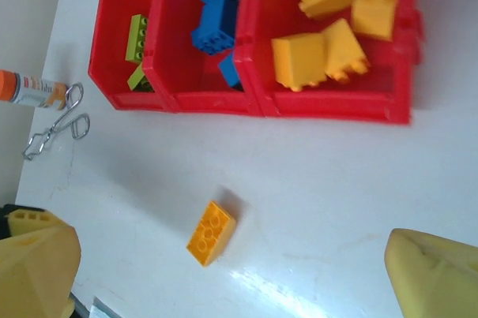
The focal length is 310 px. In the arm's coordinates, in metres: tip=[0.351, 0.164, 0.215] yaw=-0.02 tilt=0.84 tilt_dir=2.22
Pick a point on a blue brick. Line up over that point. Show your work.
Blue brick: at (227, 66)
Spot straight below the gripper: (369, 203)
Gap right in the image: about -0.122 m
Gap up in the image: about 0.135 m
Image right, in the arm's axes = (cos(yaw), sin(yaw)) = (cos(-0.02), sin(-0.02)) = (1.000, -0.020)
Image up, in the arm's axes = (-sin(yaw), cos(yaw)) = (0.020, 1.000)
Move = gap right * image right + gap up * image up = -0.122 * (1.000, -0.020) + 0.135 * (0.020, 1.000) = (-0.119, 0.137) m
Goal = tip + move = (0.351, 0.164) + (-0.119, 0.137) = (0.232, 0.301) m
Length of the move = sqrt((-0.119)^2 + 0.137^2) = 0.181 m
Lined up before the move (within 0.02 m)? 0.181 >= 0.02, so no
